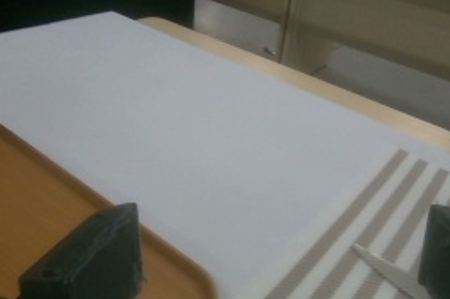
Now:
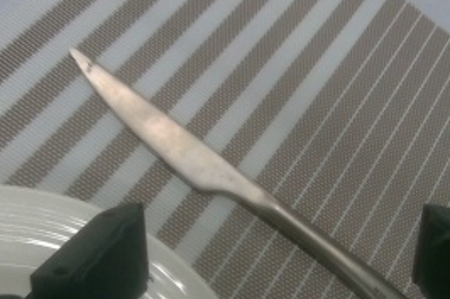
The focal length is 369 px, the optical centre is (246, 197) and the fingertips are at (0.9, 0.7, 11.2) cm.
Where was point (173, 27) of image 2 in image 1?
[408, 226]
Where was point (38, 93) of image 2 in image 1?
[339, 269]
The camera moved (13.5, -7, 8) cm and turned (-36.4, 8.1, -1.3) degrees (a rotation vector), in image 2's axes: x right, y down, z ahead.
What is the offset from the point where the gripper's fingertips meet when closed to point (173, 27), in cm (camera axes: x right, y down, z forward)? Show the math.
Match in image 1: (408, 226)
Lens distortion: small
Without the rotation = (408, 226) rotated by (36.4, -8.1, 1.3) degrees = (371, -23)
Shift in x = 371 − 173 = 198 px
Pixels from centre = 371 − 246 = 125 px
Depth = (focal length × move right − pixels from centre × move ahead) / shift = (369 × 13.5 − 125 × 8) / 198 = (4981.5 − 1000) / 198 = 3981.5 / 198 = 20.1 cm
Right of the camera = (x − centre x) × depth / focal length = (173 − 246) × 20.1 / 369 = -4.0 cm
Down from the camera = (y − centre y) × depth / focal length = (27 − 197) × 20.1 / 369 = -9.3 cm
Offset = (right, down, depth) − fingertips = (-4.0, -9.3, 20.1) − (0.9, 0.7, 11.2) = (-4.9, -10.0, 8.9) cm
Between the fingers? no
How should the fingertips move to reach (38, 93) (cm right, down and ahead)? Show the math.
Match in image 1: (339, 269)
Lens distortion: small
Without the rotation = (339, 269) rotated by (36.4, -8.1, 1.3) degrees = (290, 25)
Shift in x = 290 − 38 = 252 px
Pixels from centre = 290 − 246 = 44 px
Depth = (focal length × move right − pixels from centre × move ahead) / shift = (369 × 13.5 − 44 × 8) / 252 = (4981.5 − 352) / 252 = 4629.5 / 252 = 18.4 cm
Right of the camera = (x − centre x) × depth / focal length = (38 − 246) × 18.4 / 369 = -10.4 cm
Down from the camera = (y − centre y) × depth / focal length = (93 − 197) × 18.4 / 369 = -5.2 cm
Offset = (right, down, depth) − fingertips = (-10.4, -5.2, 18.4) − (0.9, 0.7, 11.2) = (-11.3, -5.9, 7.2) cm
Between the fingers? no
